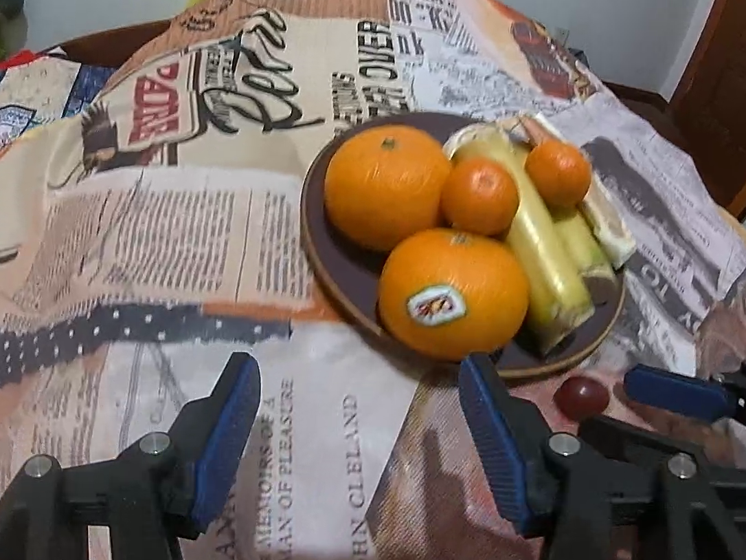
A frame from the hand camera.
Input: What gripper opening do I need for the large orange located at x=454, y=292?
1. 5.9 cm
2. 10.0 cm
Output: 1
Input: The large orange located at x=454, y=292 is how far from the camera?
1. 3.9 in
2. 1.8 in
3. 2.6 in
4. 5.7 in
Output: 4
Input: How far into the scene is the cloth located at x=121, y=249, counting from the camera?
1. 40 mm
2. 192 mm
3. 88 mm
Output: 2
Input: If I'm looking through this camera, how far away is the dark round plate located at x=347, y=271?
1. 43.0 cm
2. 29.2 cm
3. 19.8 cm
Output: 3
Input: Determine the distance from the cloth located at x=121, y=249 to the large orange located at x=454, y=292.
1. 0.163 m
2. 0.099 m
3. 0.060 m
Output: 1
